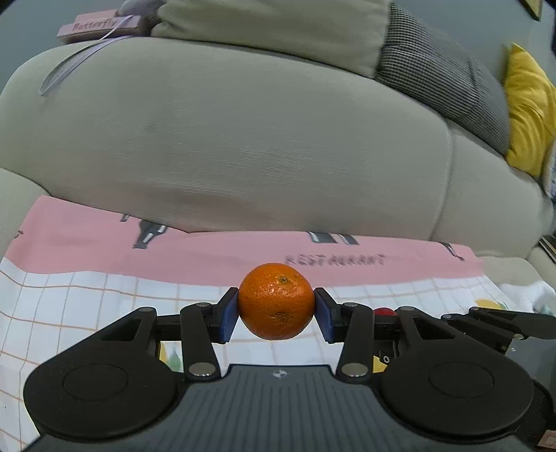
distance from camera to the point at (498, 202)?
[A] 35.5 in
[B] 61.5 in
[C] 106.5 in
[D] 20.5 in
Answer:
D
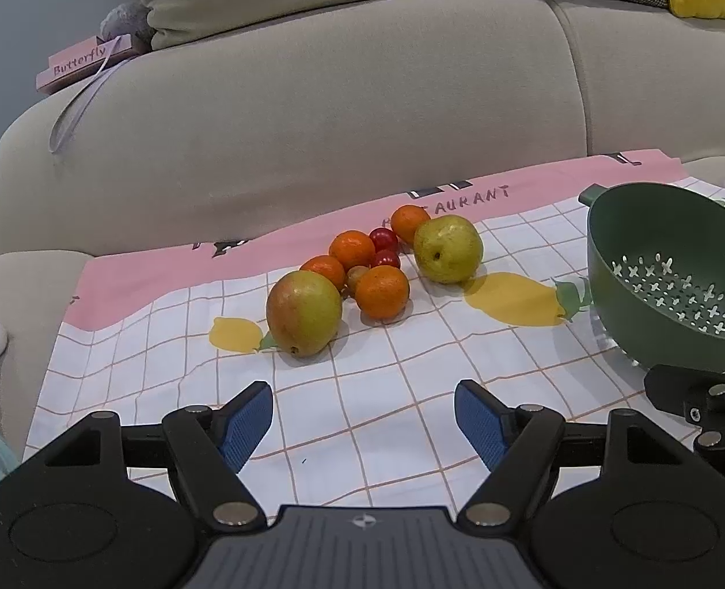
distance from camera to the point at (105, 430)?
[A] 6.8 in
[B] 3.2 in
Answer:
B
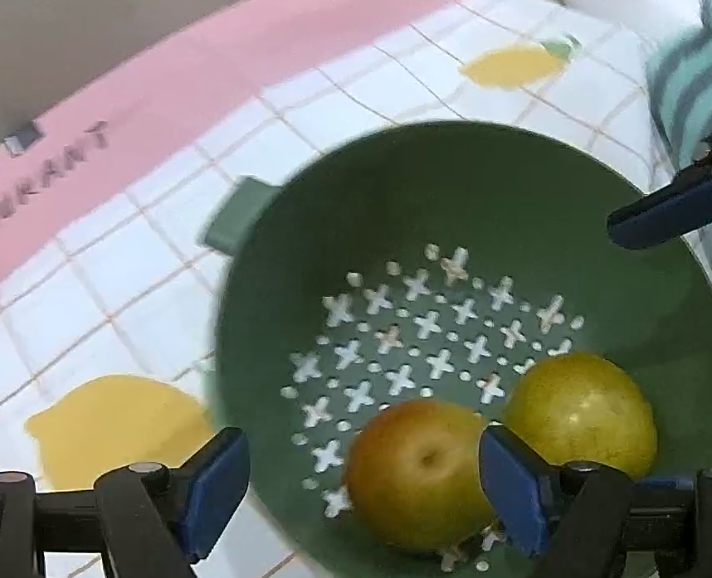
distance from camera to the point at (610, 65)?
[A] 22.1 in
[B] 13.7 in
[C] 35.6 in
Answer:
B
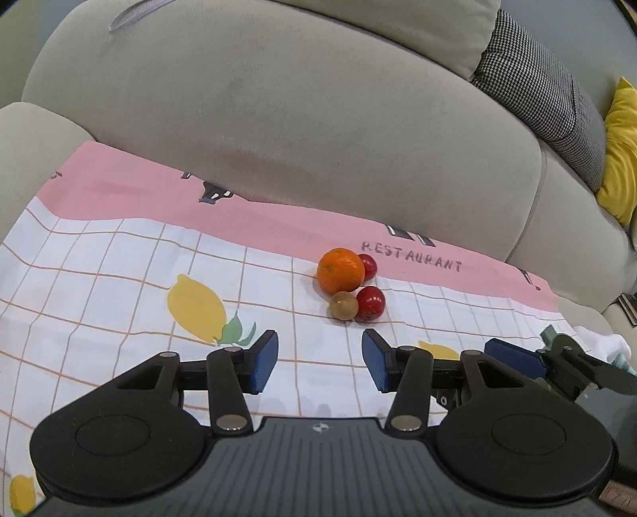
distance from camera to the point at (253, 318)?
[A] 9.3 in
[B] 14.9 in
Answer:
A
